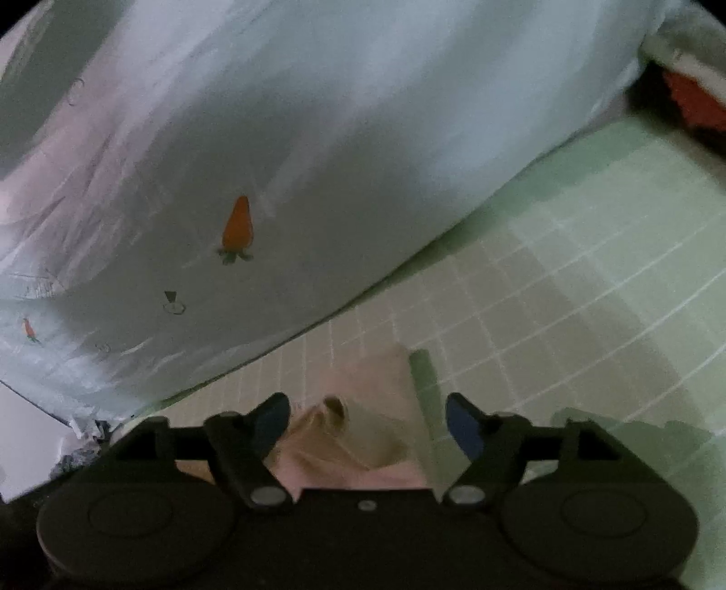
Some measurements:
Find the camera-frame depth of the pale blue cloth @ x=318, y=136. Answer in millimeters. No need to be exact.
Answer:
about 221 millimeters
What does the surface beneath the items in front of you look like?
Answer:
It is a pale greenish surface with a grid of light lines.
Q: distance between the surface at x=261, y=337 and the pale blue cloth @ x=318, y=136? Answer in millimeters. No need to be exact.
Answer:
about 244 millimeters
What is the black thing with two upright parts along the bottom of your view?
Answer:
My gripper
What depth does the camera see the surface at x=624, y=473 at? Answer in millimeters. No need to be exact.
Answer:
about 52 millimeters
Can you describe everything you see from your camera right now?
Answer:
A large pale, bluish-grey cloth or sheet with small printed pictures, including an orange carrot-like one, fills the upper left. Beside it is a greenish surface with a grid of pale lines, and a crumpled pinkish-tan item lies near my dark gripper at the bottom. Something red is partly visible at the upper right edge.
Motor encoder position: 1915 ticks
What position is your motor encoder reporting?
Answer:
1915 ticks
